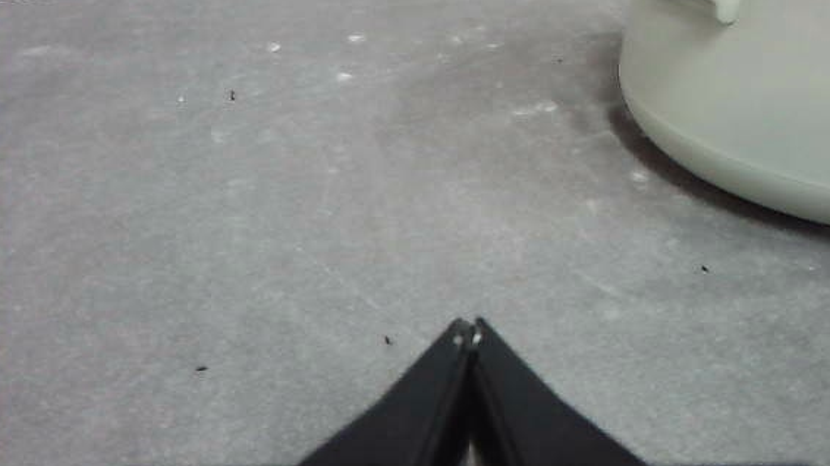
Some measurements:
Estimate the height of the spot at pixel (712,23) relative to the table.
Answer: Relative to the table, the height of the spot at pixel (712,23) is 3.7 inches.
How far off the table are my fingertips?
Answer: The tool tip's height over the table is 4.0 inches.
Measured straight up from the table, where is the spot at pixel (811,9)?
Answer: Relative to the table, the height of the spot at pixel (811,9) is 4.3 inches.
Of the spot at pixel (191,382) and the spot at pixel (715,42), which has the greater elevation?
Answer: Of the spot at pixel (191,382) and the spot at pixel (715,42), the spot at pixel (715,42) is higher.
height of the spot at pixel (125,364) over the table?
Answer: The spot at pixel (125,364) is 0.0 inches above the table.
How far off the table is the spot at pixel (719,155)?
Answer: Relative to the table, the height of the spot at pixel (719,155) is 1.4 inches.
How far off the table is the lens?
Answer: The lens's height over the table is 8.0 inches.
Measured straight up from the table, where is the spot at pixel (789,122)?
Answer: Measured up from the table, the spot at pixel (789,122) is at 2.4 inches.
